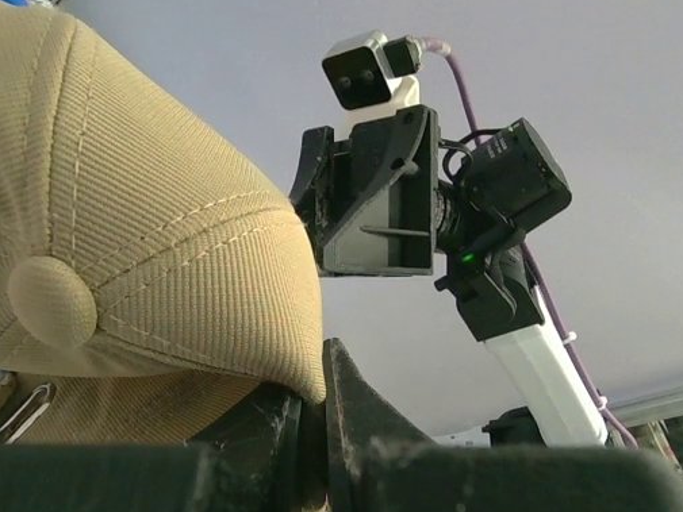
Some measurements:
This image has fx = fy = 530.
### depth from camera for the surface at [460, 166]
About 0.399 meters

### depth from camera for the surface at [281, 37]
About 0.766 meters

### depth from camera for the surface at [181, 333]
About 0.094 meters

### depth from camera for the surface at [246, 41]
About 0.780 meters

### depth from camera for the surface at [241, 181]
About 0.108 meters

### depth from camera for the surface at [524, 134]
About 0.364 meters

